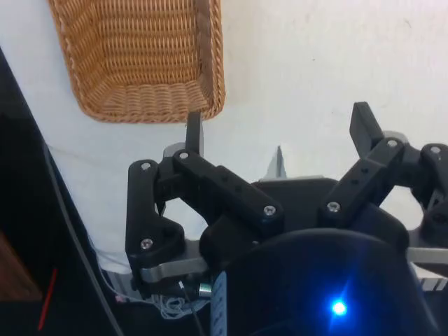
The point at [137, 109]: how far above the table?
It's 46 mm up.

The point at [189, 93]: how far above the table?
Its height is 27 mm.

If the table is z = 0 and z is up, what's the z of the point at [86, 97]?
Its height is 53 mm.

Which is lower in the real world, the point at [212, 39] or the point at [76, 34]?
The point at [76, 34] is lower.

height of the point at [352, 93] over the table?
Its height is 0 mm.

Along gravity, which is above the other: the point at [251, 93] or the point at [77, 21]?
It's the point at [77, 21].

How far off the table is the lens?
The camera is at 521 mm.

